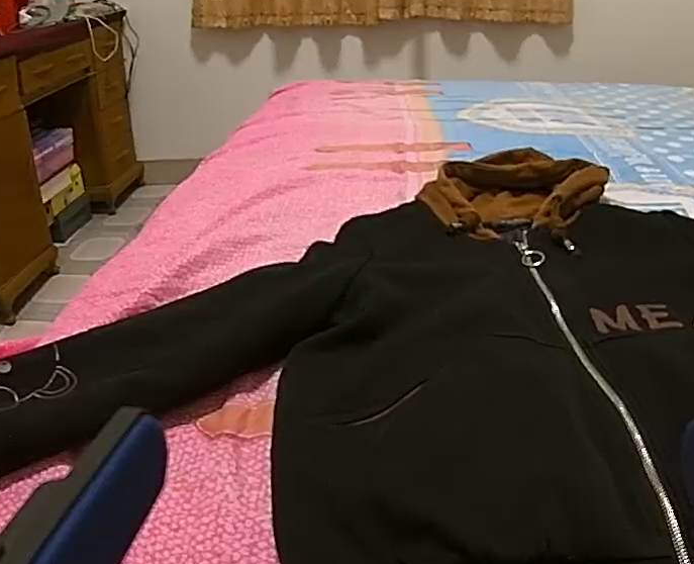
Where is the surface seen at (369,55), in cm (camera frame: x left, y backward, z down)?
(-7.4, -226.1, -86.8)

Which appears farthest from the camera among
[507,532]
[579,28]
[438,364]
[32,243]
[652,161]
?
[579,28]

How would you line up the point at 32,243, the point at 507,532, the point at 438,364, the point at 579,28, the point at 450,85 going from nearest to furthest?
the point at 507,532, the point at 438,364, the point at 450,85, the point at 32,243, the point at 579,28

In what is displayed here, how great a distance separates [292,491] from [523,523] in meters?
0.125

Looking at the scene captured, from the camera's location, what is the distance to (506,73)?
2.237 metres

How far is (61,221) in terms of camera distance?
201.0 cm

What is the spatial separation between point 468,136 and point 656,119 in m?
0.467

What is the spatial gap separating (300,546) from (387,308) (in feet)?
0.733

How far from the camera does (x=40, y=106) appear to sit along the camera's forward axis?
1974 mm

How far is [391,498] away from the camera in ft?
1.020

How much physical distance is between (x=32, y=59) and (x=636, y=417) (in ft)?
6.316

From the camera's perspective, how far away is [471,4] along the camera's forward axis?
2.077 metres

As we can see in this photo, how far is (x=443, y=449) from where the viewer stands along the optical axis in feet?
1.130

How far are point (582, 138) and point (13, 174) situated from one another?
4.974 feet

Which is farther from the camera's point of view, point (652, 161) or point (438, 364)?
point (652, 161)

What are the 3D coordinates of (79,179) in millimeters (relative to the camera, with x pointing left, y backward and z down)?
(1001, -2123, -362)

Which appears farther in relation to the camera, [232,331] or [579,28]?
[579,28]

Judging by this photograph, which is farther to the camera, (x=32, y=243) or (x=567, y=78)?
(x=567, y=78)

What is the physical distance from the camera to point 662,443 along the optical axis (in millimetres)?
336

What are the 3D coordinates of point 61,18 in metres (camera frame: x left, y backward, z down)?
(1.073, -1.946, -0.930)

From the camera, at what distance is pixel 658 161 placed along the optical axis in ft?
2.993

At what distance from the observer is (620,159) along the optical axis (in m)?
0.921

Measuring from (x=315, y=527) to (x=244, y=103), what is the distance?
7.494ft
